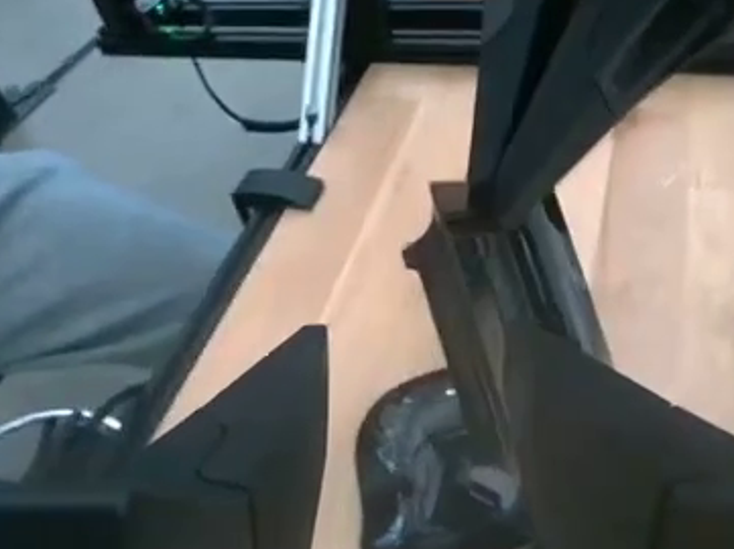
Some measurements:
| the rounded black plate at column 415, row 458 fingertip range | 17.4 centimetres |
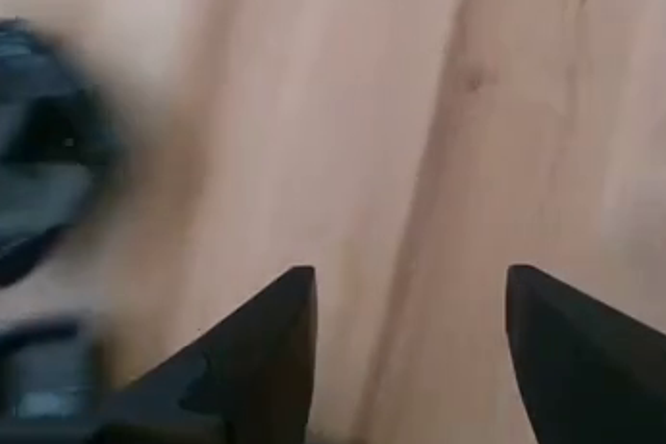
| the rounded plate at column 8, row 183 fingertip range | 15.2 centimetres |
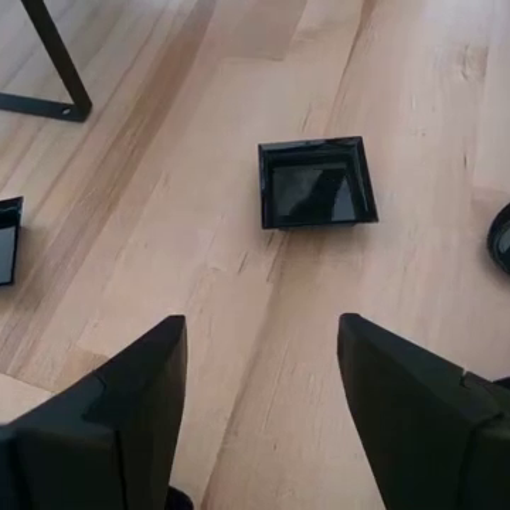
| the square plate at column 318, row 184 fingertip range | 18.1 centimetres |
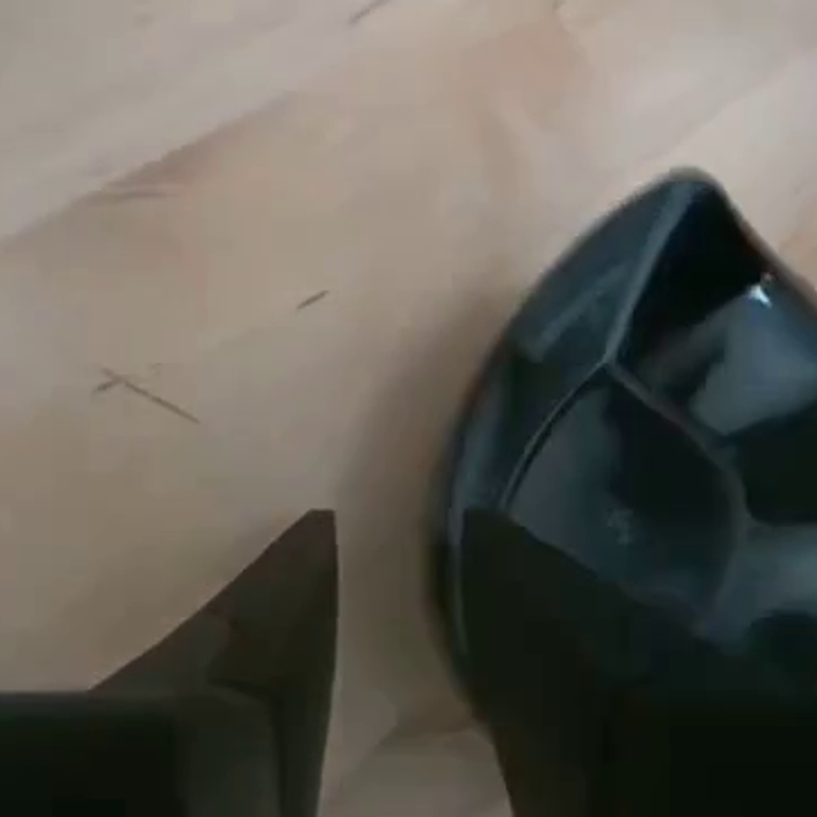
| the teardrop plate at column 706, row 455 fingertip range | 5.1 centimetres |
